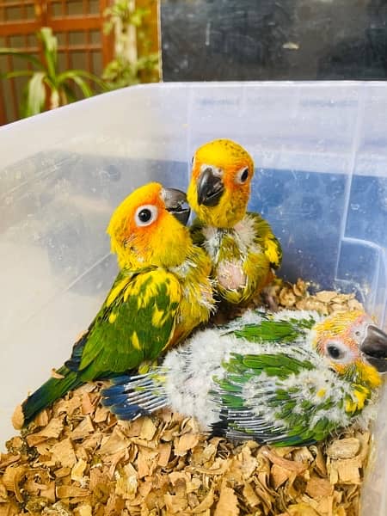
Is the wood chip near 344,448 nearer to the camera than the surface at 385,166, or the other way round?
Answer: wood chip near 344,448
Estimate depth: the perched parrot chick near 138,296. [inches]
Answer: 16.9
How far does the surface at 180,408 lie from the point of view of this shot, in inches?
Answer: 16.9
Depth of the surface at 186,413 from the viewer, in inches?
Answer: 16.9
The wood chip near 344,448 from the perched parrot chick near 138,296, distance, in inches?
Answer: 5.7
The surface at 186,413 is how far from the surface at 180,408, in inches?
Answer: 0.2
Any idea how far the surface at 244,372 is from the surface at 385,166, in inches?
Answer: 6.5
